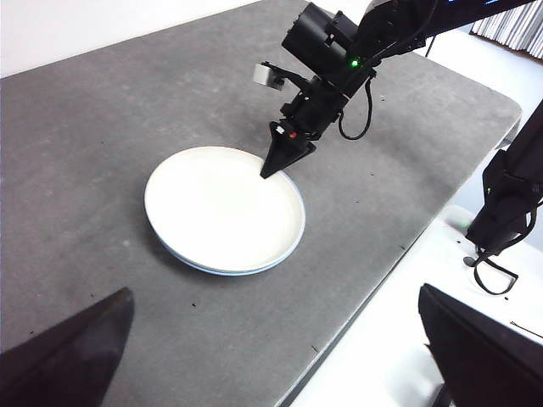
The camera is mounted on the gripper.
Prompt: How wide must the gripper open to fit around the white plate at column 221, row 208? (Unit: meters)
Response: My estimate is 0.222m.

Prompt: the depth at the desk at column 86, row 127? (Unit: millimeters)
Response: 683mm or so.

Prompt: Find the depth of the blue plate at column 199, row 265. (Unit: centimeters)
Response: 48.0cm from the camera.

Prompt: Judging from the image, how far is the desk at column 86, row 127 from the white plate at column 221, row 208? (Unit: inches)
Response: About 12.6in apart.

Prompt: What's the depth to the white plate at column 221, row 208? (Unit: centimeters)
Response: Roughly 55.2cm from the viewpoint.

